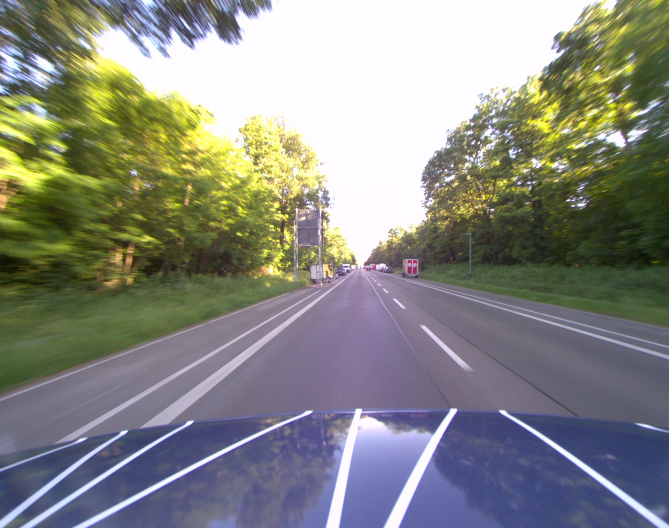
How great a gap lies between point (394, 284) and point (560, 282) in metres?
11.8

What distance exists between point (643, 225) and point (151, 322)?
2381 cm

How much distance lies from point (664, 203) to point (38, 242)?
84.2 feet

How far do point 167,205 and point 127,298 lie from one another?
7.72 m

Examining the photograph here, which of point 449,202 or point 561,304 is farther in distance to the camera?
point 449,202

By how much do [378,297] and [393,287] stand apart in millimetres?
6018

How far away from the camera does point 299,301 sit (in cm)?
1426

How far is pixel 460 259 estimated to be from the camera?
46.9 meters

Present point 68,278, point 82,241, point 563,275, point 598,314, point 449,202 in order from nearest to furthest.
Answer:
point 598,314
point 68,278
point 82,241
point 563,275
point 449,202

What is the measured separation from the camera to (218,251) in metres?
22.7

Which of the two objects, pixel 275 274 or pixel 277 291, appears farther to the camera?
pixel 275 274

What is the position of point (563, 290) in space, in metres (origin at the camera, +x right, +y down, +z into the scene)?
(13.52, 1.57, 15.24)

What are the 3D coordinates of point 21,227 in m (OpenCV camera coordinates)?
(-9.56, -1.12, 9.64)

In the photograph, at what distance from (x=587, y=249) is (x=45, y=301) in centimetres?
2695

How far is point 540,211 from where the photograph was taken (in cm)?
2609

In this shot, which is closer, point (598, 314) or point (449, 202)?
point (598, 314)

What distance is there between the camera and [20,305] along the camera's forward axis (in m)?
10.8

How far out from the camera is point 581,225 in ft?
58.3

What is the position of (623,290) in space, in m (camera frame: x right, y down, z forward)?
(13.84, 1.26, 12.13)

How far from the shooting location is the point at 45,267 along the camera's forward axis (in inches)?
472

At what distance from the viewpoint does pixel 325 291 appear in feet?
62.9

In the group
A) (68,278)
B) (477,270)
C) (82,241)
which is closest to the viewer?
(68,278)

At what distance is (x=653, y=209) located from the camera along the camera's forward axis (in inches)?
571
